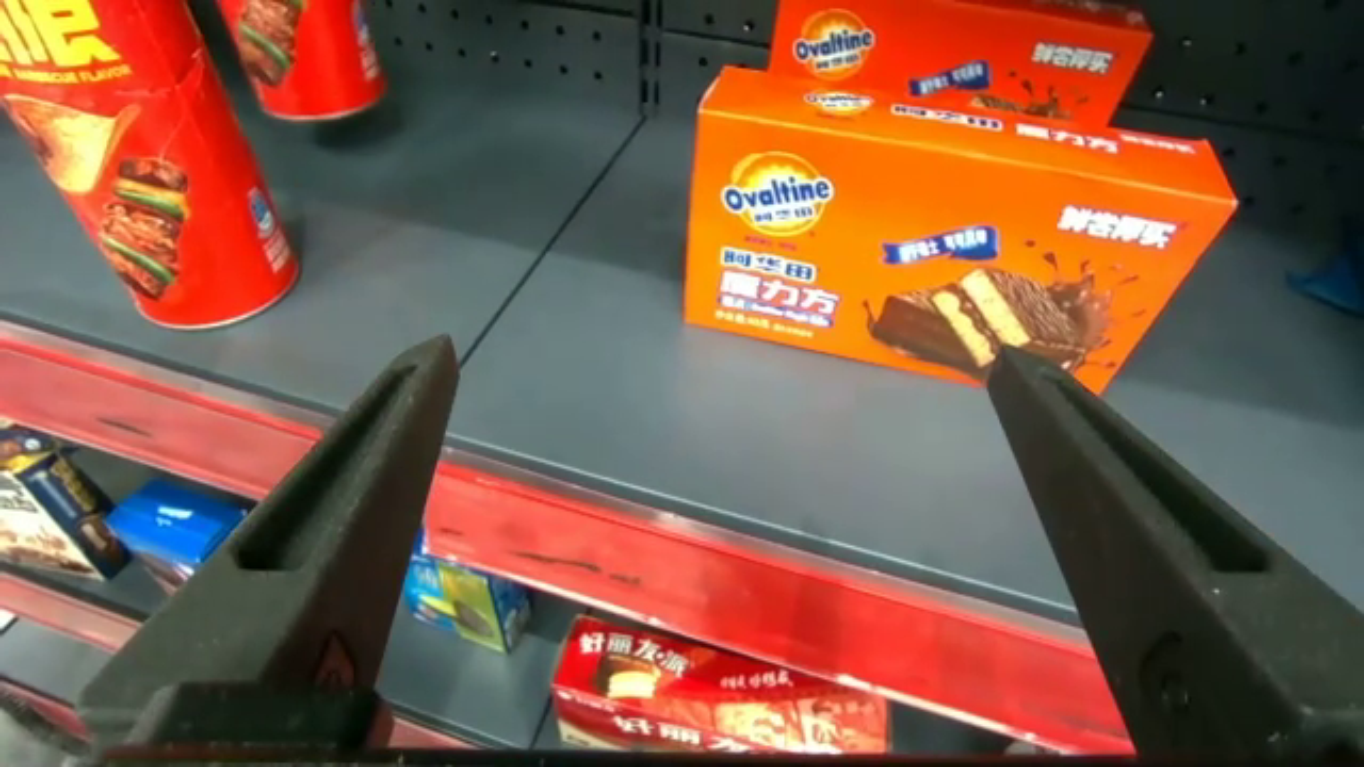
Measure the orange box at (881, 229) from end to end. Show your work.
Actual size ≈ 17.2 cm
Edges: (693, 200), (1182, 276)
Apparent size = √((1182 − 693)² + (276 − 200)²) = 495 px
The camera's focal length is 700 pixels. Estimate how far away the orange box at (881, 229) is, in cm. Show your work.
Distance = focal length × actual size ÷ apparent size = 700 × 17.2 ÷ 495 = 24.3 cm
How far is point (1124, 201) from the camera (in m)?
0.23
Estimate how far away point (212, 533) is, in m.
0.54
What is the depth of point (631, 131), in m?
0.44
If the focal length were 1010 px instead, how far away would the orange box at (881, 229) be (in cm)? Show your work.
Distance = focal length × actual size ÷ apparent size = 1010 × 17.2 ÷ 495 = 35.1 cm
